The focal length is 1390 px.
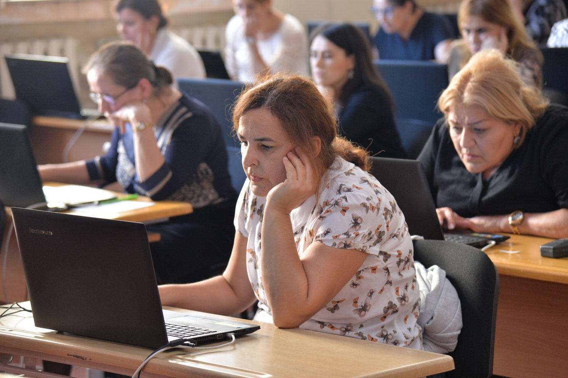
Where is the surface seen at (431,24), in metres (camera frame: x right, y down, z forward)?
(0.97, -1.09, 9.16)

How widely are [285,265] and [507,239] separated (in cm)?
140

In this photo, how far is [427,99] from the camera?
272 inches

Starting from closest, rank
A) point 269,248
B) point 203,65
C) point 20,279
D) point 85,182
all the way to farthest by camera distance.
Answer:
point 269,248 → point 20,279 → point 85,182 → point 203,65

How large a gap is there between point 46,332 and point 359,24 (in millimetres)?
8089

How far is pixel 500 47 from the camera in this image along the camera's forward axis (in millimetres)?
6125

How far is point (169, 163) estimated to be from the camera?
4867 millimetres

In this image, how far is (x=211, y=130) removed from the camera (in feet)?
16.3

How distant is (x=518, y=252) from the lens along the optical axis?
3.55 m

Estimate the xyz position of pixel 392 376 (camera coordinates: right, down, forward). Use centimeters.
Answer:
(16, 28, 209)

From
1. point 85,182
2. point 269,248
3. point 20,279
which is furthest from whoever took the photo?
point 85,182

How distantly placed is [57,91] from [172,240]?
2473 millimetres

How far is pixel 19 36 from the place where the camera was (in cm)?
947

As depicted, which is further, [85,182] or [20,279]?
[85,182]

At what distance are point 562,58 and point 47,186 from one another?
2232mm

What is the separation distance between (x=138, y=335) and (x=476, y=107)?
1815 millimetres

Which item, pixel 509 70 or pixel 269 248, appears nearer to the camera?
pixel 269 248

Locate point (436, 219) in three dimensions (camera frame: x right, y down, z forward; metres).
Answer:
(0.38, 0.08, 3.46)

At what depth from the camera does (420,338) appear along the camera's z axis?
2875 mm

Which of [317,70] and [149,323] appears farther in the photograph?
[317,70]

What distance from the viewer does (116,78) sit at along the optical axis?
16.0ft

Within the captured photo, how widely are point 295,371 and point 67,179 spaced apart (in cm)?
358

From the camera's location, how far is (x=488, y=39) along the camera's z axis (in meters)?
6.25
